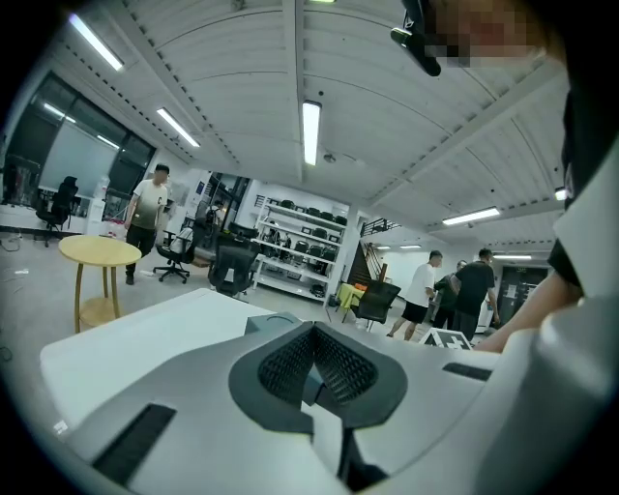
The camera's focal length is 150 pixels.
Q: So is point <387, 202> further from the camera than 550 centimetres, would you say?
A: No
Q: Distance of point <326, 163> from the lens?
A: Approximately 268 centimetres
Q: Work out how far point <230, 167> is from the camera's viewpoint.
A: Approximately 356 centimetres
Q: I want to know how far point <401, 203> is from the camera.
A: Approximately 316 centimetres
